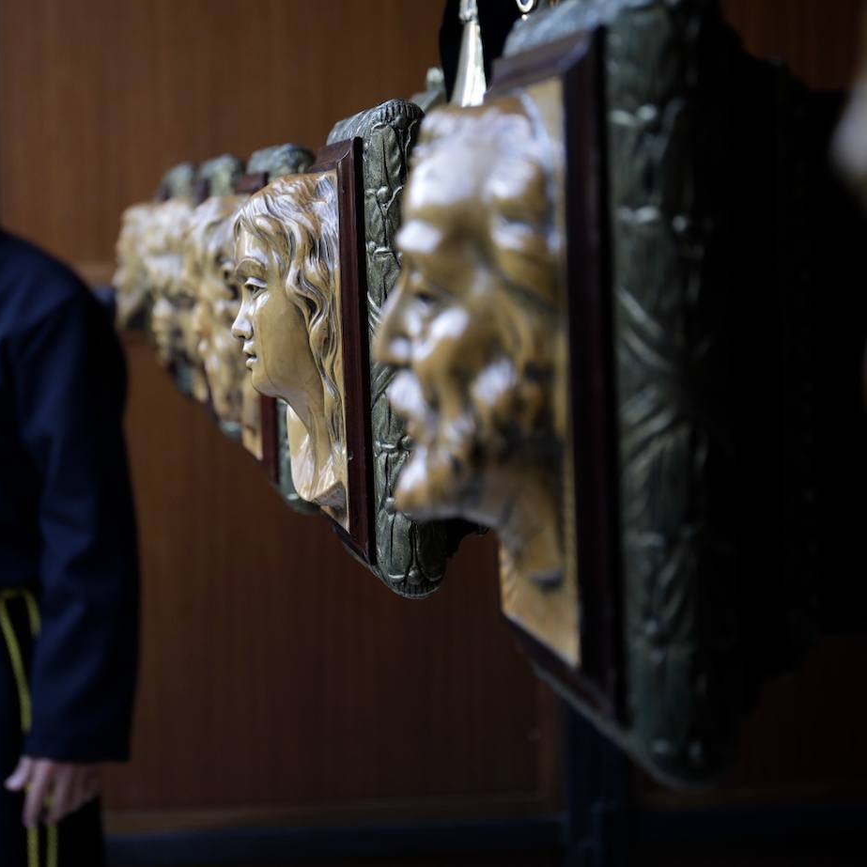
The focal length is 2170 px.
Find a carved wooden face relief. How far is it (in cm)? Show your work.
Pixel: (484, 333)
Endpoints: (472, 109), (507, 584)
Size in pixels = √((507 - 472)² + (584 - 109)²) = 476 px
Actual size ≈ 30.7 cm
Depth = focal length · actual size / size in pixels = 2170 · 30.7 / 476 = 140.0 cm
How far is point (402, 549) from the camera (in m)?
1.587
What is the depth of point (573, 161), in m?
1.362
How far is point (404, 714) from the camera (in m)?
3.615
